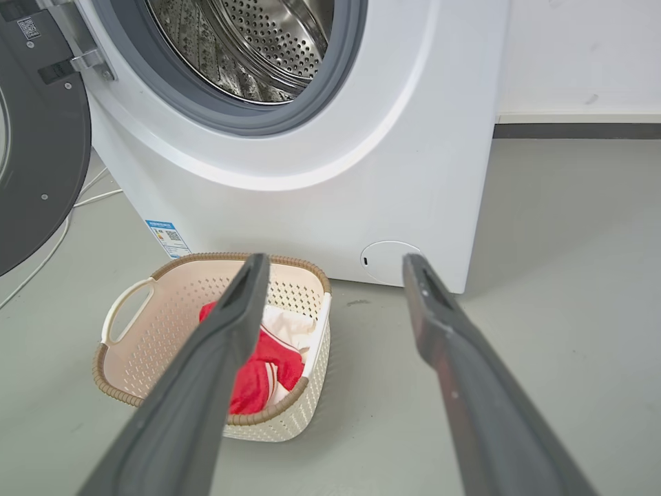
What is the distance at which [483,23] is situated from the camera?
0.981 ft

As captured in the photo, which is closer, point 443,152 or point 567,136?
point 443,152

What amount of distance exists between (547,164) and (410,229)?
0.566m

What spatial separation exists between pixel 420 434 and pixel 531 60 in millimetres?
854

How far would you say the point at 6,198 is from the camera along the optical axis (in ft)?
1.392

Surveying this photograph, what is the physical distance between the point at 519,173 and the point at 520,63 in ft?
0.862

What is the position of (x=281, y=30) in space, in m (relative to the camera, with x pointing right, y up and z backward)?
(-0.105, 0.463, -0.716)

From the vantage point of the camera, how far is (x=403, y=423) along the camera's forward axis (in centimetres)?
47.5

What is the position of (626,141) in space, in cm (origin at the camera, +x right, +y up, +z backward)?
(75.2, 27.0, -84.1)

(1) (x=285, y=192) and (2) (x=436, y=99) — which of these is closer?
(2) (x=436, y=99)

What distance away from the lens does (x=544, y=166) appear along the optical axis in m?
0.831

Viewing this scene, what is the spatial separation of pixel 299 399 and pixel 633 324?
525 millimetres

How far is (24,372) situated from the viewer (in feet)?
2.103

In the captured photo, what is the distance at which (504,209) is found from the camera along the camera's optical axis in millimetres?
750

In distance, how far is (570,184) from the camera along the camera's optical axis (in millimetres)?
768

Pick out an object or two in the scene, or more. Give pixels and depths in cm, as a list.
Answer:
- perforated steel drum [264, 42]: 73.9 cm

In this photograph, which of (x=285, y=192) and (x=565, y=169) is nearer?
(x=285, y=192)

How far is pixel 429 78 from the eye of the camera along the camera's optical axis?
13.58 inches
